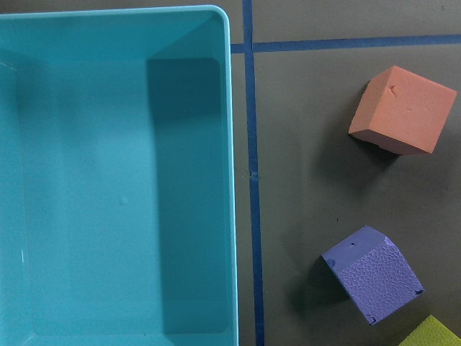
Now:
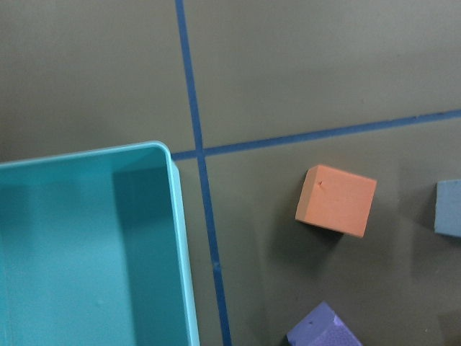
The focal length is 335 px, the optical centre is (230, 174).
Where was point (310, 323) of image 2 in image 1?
[352, 245]
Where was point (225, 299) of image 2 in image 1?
[259, 213]
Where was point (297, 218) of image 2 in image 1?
[351, 131]
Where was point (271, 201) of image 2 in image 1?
[323, 111]
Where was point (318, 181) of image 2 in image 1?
[391, 84]
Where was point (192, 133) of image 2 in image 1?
[242, 23]
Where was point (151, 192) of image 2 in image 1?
[189, 86]
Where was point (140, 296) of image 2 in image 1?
[168, 200]
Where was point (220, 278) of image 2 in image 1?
[256, 190]
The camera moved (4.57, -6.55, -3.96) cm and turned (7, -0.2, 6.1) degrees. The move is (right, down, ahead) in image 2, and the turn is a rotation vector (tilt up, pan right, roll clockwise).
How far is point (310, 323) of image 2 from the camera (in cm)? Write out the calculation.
In image 1: (352, 245)
Lens distortion: small
Without the rotation = (352, 245) rotated by (-7, 0.2, -6.1) degrees = (367, 275)
Shift in x = 367 - 310 = 57 px
Pixels from centre = 367 - 230 = 137 px
Depth = (focal length * move right - pixels from centre * move ahead) / shift = (335 * 4.57 - 137 * (-3.96)) / 57 = (1530.95 - (-542.52)) / 57 = 2073.47 / 57 = 36.4 cm
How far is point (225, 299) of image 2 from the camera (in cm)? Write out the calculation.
In image 1: (259, 213)
Lens distortion: small
Without the rotation = (259, 213) rotated by (-7, 0.2, -6.1) degrees = (267, 252)
Shift in y = 252 - 299 = -47 px
Pixels from centre = 252 - 174 = 78 px
Depth = (focal length * move down - pixels from centre * move ahead) / shift = (335 * (-6.55) - 78 * (-3.96)) / (-47) = (-2194.25 - (-308.88)) / (-47) = -1885.37 / (-47) = 40.1 cm
